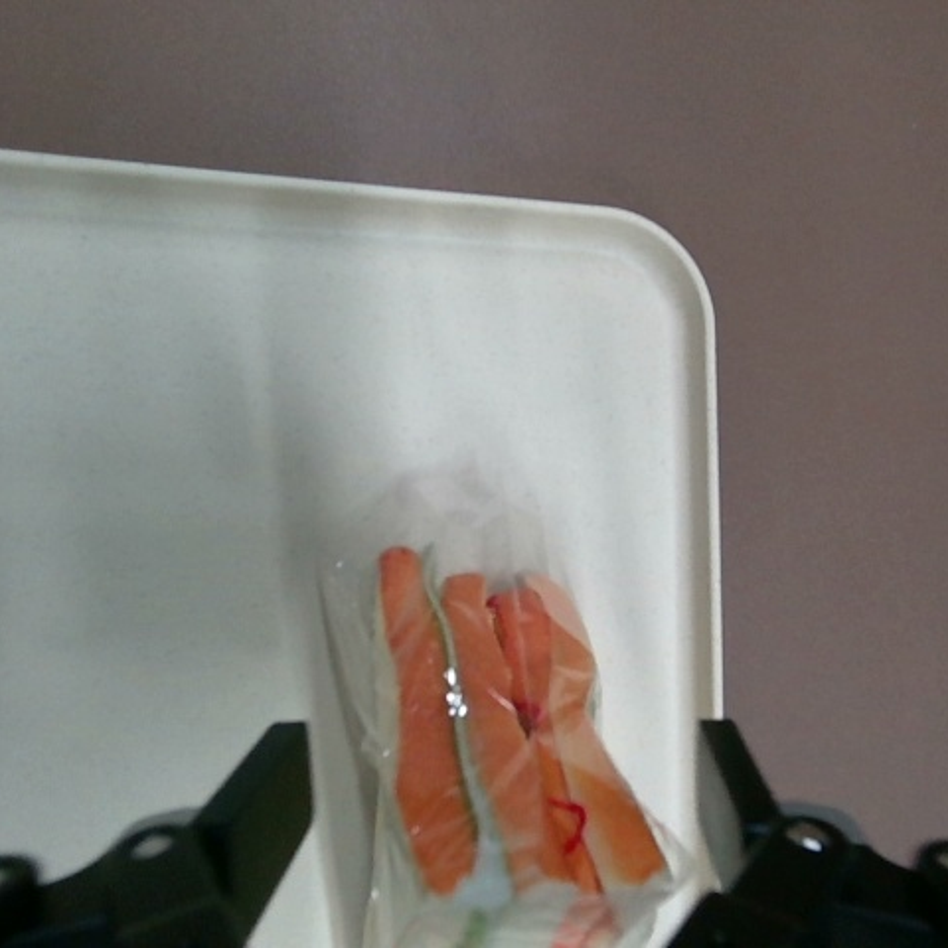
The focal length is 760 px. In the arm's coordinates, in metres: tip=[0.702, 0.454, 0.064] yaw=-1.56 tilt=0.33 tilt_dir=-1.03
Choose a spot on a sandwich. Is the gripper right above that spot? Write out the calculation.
Sandwich: at (500, 763)
Where the gripper would land: (497, 719)
Gap right in the picture ~ -0.001 m
Gap up in the picture ~ -0.009 m
Picture right, in the arm's axes = (cos(yaw), sin(yaw)) = (cos(-1.56), sin(-1.56)) = (0.011, -1.000)
Picture up, in the arm's axes = (-sin(yaw), cos(yaw)) = (1.000, 0.011)
Move = gap right * picture right + gap up * picture up = -0.001 * (0.011, -1.000) + (-0.009) * (1.000, 0.011) = (-0.009, 0.001) m
New position = tip + move = (0.702, 0.454) + (-0.009, 0.001) = (0.693, 0.455) m
Distance to move = sqrt((-0.009)**2 + 0.001**2) = 0.009 m
Lined up (within 0.02 m)? 0.009 < 0.02, so yes
